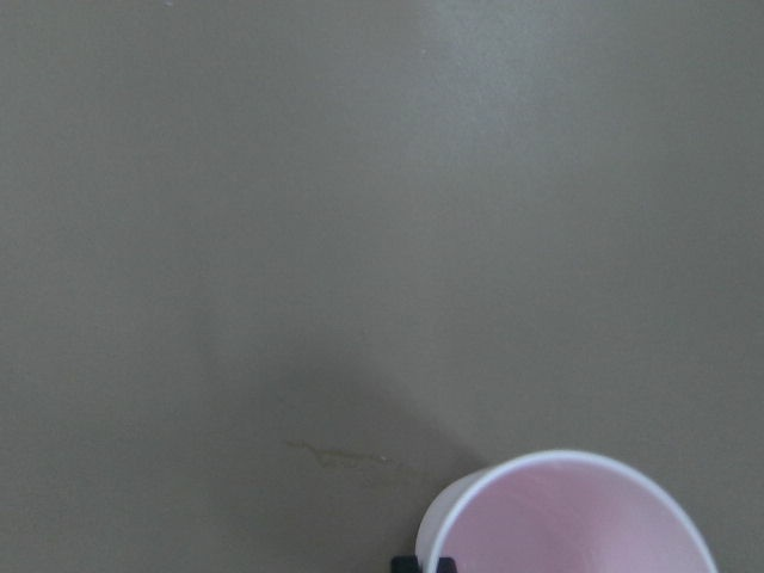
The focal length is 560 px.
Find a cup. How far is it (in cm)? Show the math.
Location: (544, 512)
Opposite edges: (426, 511), (683, 511)
Size in the image = 683 - 426 = 257 px
Actual size: about 8.9 cm
Depth = focal length * actual size / size in the image = 560 * 8.9 / 257 = 19.4 cm
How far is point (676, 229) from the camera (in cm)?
26.4
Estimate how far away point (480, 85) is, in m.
0.266
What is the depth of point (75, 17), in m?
0.243
